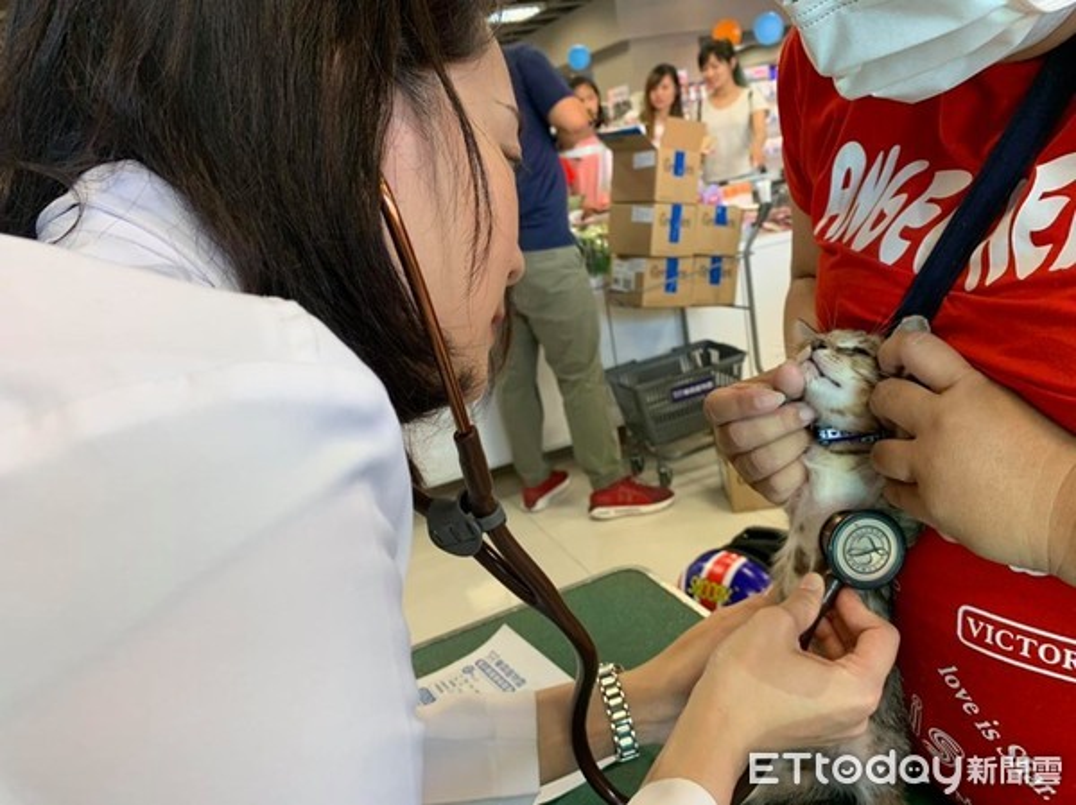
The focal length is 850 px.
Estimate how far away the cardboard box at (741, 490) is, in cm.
268.4
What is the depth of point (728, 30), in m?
5.709
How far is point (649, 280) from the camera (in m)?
2.908
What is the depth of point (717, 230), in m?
2.951
